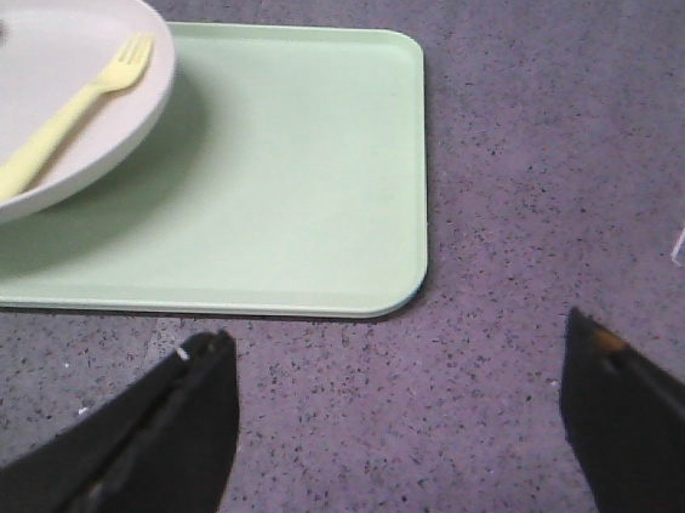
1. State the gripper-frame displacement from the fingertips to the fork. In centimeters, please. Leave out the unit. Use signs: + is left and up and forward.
(18.5, 1.7, 32.9)
